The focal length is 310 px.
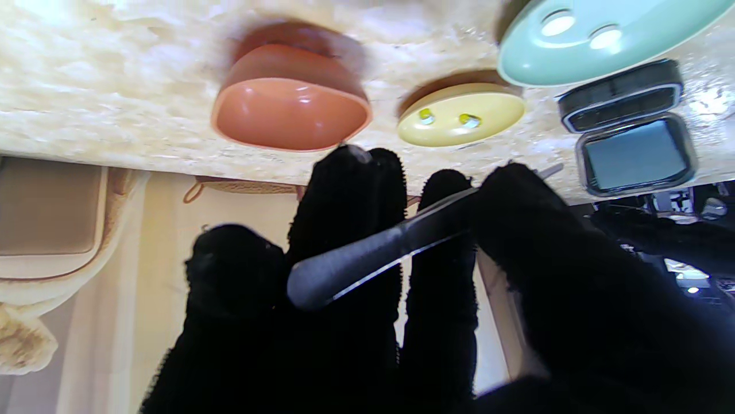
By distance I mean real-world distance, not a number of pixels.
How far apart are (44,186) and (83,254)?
0.087 m

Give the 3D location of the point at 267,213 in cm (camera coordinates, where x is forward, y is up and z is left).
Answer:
(48.8, -1.2, 13.3)

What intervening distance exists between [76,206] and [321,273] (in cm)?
40.9

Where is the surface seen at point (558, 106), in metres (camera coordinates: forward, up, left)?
(0.267, 0.085, -0.176)

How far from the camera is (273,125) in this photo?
0.748 feet

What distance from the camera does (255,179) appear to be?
0.458 m

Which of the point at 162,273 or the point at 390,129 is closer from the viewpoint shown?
the point at 390,129

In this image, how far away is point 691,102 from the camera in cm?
27.5

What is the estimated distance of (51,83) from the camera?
20.6 centimetres

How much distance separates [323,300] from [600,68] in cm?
22.6

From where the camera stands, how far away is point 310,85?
157 millimetres

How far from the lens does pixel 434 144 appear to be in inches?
11.83

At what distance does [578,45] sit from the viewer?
0.604ft

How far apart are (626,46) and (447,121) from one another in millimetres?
127

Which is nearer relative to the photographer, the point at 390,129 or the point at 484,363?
the point at 390,129

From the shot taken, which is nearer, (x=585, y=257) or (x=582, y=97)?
(x=585, y=257)

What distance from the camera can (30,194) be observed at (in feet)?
1.069

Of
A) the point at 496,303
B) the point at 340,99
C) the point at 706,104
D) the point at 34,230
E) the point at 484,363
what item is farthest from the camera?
the point at 496,303

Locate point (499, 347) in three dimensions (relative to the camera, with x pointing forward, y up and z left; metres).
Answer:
(0.629, -0.286, -0.294)

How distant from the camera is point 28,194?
32.5 cm

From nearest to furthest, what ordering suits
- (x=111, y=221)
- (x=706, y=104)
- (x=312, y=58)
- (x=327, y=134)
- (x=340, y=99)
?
(x=312, y=58) < (x=340, y=99) < (x=327, y=134) < (x=706, y=104) < (x=111, y=221)

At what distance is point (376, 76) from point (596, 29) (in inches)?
5.10

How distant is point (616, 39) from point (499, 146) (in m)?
0.212
